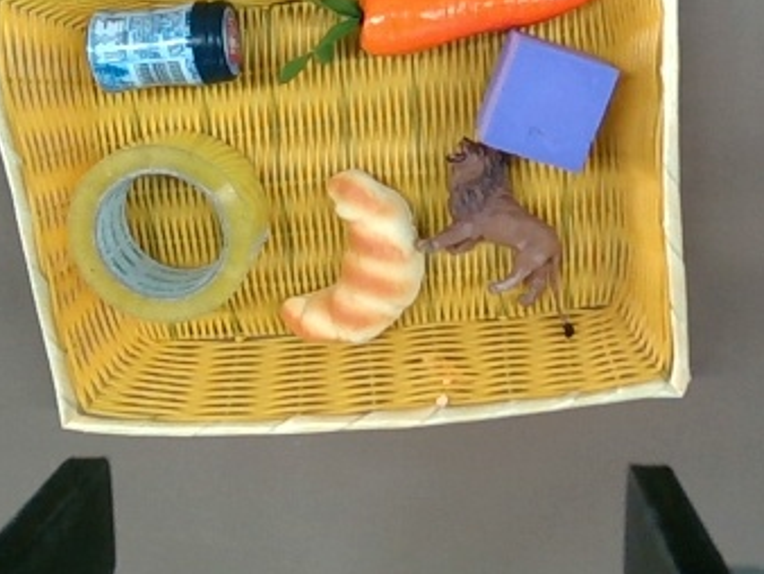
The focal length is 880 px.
When shrinking the frame from the left edge only, which survives the crop longest, the tape located at (120, 270) or the croissant located at (380, 274)? the croissant
If you need the longer item, which of the brown basket located at (466, 355) or the tape located at (120, 270) should you not choose? the tape
To slide the tape located at (120, 270) away from the croissant located at (380, 274), which way do I push it, right or left, from the camera's view? left
If a camera's view just spans the tape located at (120, 270), would the brown basket located at (466, 355) at that same distance fit inside it too? no
